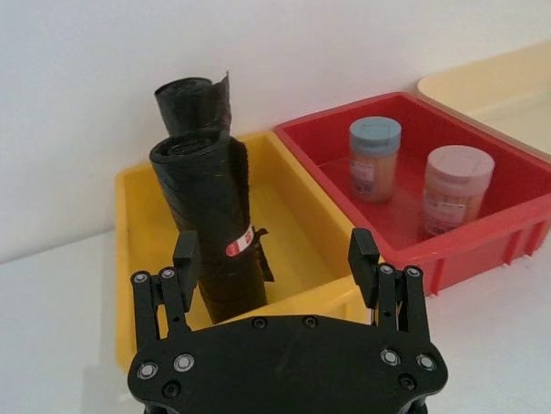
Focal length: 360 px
- closest to cam between pixel column 269, row 403 and the garbage bag near column 210, row 212?
A) the garbage bag near column 210, row 212 B) pixel column 269, row 403
- B
- in the picture how much farther away pixel column 483, row 13 is than pixel column 526, row 208
A) 72 millimeters B) 287 millimeters C) 181 millimeters D) 114 millimeters
- C
- Need the closer of pixel column 333, row 297 and pixel column 301, row 241 to the camera.
A) pixel column 301, row 241 B) pixel column 333, row 297
- B
- Give me the direct distance from the garbage bag near column 210, row 212 to pixel column 333, row 297.
A) 93 millimeters B) 45 millimeters C) 65 millimeters
- A
- How much greater is the camera distance to pixel column 5, row 177 than to pixel column 543, row 264?
A) 84 millimeters B) 53 millimeters
- B
- Estimate, in the real 3D scene, the distance from pixel column 543, row 264 to pixel column 526, row 208.
A) 48 millimeters B) 80 millimeters
- B
